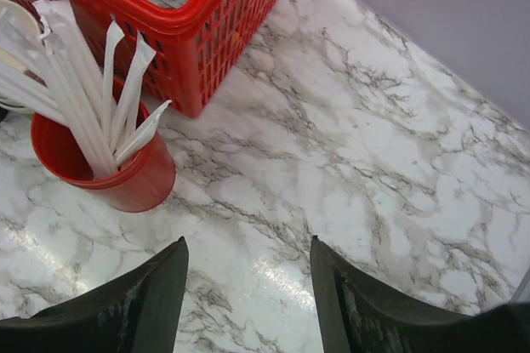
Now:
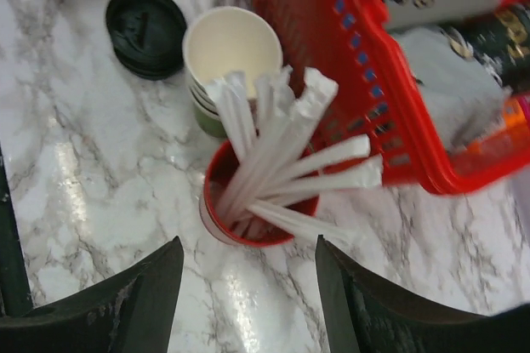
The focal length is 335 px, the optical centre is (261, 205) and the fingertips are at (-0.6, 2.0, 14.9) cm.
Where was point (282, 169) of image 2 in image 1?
[97, 103]
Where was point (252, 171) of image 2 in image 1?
[81, 125]
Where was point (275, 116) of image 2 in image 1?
[35, 59]
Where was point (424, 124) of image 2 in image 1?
out of view
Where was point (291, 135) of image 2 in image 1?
[63, 66]
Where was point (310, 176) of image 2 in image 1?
[121, 91]
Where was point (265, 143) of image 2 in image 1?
[58, 89]
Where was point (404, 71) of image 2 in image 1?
out of view
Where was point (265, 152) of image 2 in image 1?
[67, 97]
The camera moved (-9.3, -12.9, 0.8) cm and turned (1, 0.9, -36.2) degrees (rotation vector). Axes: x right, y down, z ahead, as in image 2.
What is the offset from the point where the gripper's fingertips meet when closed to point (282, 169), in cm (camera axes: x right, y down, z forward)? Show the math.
Match in image 1: (97, 103)
Lens distortion: small
Corrected for the turn = (97, 103) rotated by (-1, -0.9, 36.2) degrees = (182, 30)
Disparity in y = 30 − 169 = -139 px
Pixels from centre = 30 − 205 = -175 px
Depth = (focal length × move down − pixels from centre × move ahead) / disparity = (335 × (-12.9) − (-175) × 0.8) / (-139) = (-4321.5 − (-140)) / (-139) = -4181.5 / (-139) = 30.1 cm
Right of the camera = (x − centre x) × depth / focal length = (282 − 261) × 30.1 / 335 = 1.9 cm
Down from the camera = (y − centre y) × depth / focal length = (169 − 205) × 30.1 / 335 = -3.2 cm
From the fingertips = (right, down, depth) − fingertips = (1.9, -3.2, 30.1) − (-0.6, 2.0, 14.9) = (2.5, -5.2, 15.2) cm
Is that point where the fingertips would close? no
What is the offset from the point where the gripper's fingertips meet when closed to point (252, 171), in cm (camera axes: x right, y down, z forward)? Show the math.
Match in image 1: (81, 125)
Lens distortion: small
Corrected for the turn = (81, 125) rotated by (-1, -0.9, 36.2) degrees = (156, 38)
Disparity in y = 38 − 171 = -133 px
Pixels from centre = 38 − 205 = -167 px
Depth = (focal length × move down − pixels from centre × move ahead) / disparity = (335 × (-12.9) − (-167) × 0.8) / (-133) = (-4321.5 − (-133.6)) / (-133) = -4187.9 / (-133) = 31.5 cm
Right of the camera = (x − centre x) × depth / focal length = (252 − 261) × 31.5 / 335 = -0.8 cm
Down from the camera = (y − centre y) × depth / focal length = (171 − 205) × 31.5 / 335 = -3.2 cm
From the fingertips = (right, down, depth) − fingertips = (-0.8, -3.2, 31.5) − (-0.6, 2.0, 14.9) = (-0.2, -5.2, 16.6) cm
Is that point where the fingertips would close? no
